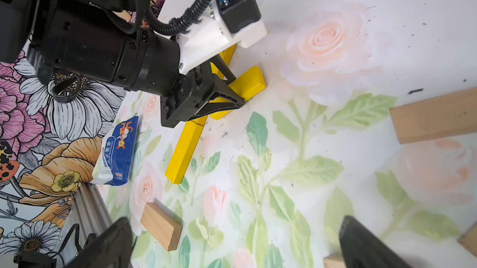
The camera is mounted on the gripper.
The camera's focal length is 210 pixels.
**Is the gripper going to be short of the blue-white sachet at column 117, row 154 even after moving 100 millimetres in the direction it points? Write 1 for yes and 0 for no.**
1

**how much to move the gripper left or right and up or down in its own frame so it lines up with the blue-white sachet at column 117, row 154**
The gripper should go 253 millimetres left and 207 millimetres down.

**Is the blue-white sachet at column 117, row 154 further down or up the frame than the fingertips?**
The blue-white sachet at column 117, row 154 is further up in the frame.

